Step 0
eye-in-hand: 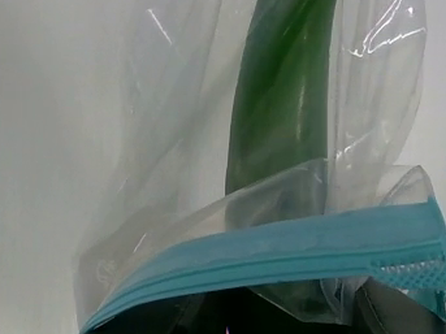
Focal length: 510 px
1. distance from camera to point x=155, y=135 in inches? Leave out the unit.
10.6
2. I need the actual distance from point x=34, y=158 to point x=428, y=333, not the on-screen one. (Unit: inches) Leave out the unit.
8.1
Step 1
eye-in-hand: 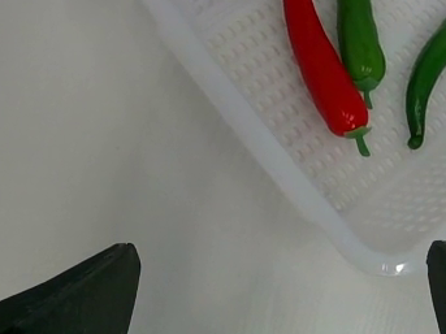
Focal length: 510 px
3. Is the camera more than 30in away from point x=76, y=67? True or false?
false
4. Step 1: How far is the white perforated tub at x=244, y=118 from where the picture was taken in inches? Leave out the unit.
11.0
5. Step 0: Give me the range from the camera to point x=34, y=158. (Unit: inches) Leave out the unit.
9.6
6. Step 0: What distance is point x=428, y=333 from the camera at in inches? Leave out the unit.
3.1
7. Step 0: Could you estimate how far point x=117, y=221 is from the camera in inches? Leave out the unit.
10.3
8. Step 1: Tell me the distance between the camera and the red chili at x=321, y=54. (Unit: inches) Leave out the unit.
14.7
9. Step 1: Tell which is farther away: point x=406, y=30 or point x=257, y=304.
point x=406, y=30
